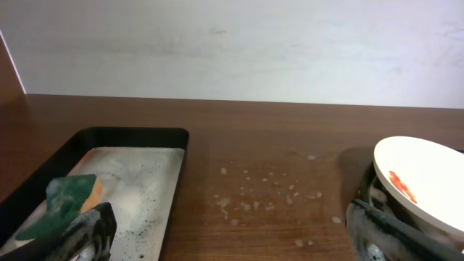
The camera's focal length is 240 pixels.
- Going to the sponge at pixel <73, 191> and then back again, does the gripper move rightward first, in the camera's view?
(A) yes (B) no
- (B)
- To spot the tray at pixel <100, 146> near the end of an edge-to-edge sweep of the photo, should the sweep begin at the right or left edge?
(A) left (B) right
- (B)
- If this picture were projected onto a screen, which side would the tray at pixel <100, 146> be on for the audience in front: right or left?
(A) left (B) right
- (A)
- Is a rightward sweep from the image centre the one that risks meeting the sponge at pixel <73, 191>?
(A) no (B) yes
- (A)
